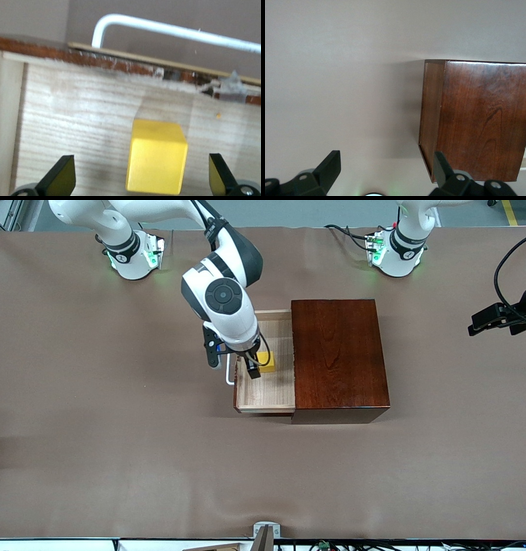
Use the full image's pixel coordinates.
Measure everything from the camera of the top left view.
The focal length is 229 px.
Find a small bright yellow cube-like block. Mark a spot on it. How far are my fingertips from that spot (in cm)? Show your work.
Where the fingertips would meet: pixel (141, 158), depth ≈ 16.4 cm
Small bright yellow cube-like block: pixel (156, 163), depth ≈ 18.1 cm
Ahead = object depth - fingertip depth = 18.1 - 16.4 = 1.7 cm
Right of the fingertips ≈ 1.1 cm
Down from the fingertips ≈ 1.0 cm
Total distance = √(ahead² + right² + down²) = √(1.7² + 1.1² + 1.0²) = 2.3 cm
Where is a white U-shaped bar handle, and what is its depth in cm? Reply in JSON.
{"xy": [186, 33], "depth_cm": 19.6}
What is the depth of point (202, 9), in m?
0.326
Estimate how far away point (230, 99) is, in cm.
17.0
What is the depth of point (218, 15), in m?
0.329
